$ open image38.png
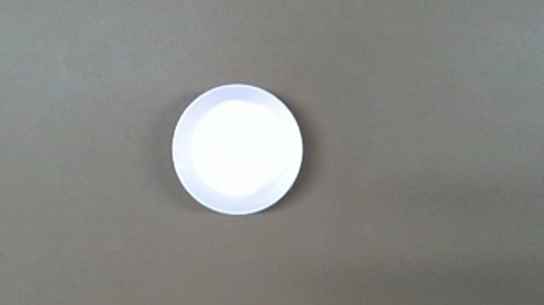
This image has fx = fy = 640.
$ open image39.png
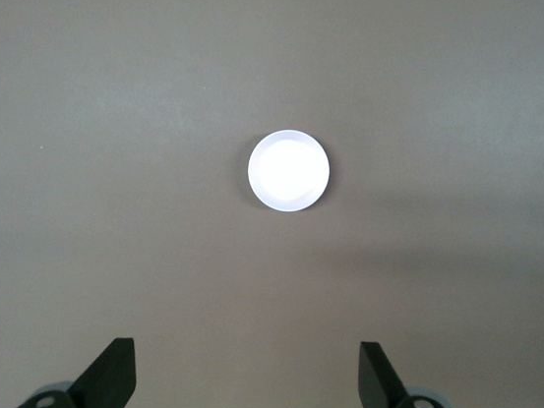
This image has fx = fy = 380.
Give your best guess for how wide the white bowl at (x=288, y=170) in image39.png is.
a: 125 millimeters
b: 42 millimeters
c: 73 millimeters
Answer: a
